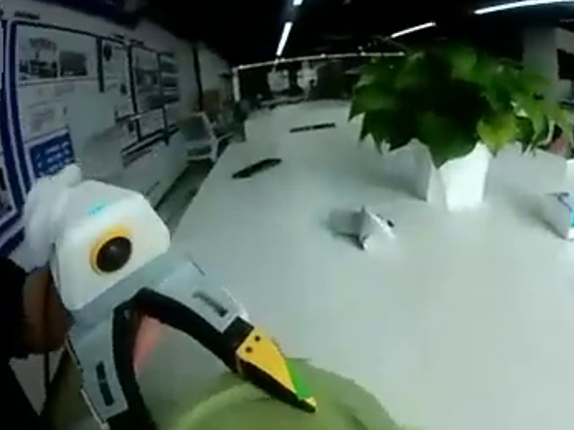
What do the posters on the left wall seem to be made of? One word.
Paper
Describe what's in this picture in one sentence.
A gripper device with a yellow-tipped jaw is at the lower left over a long white table with a leafy plant in a white pot, a small crumpled-looking white item and some dark objects, with posters on the wall to the left.
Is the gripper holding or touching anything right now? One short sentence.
The yellow-tipped jaw is over a pale green object at the bottom edge, but it's not clear whether it's touching it.
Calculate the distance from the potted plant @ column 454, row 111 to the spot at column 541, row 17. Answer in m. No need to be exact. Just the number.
5.1
